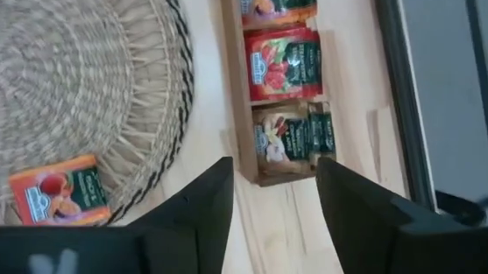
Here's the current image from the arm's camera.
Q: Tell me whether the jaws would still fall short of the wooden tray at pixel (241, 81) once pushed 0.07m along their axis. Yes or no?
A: Yes
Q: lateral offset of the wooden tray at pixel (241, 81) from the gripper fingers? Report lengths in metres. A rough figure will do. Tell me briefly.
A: Looks like 0.02m left.
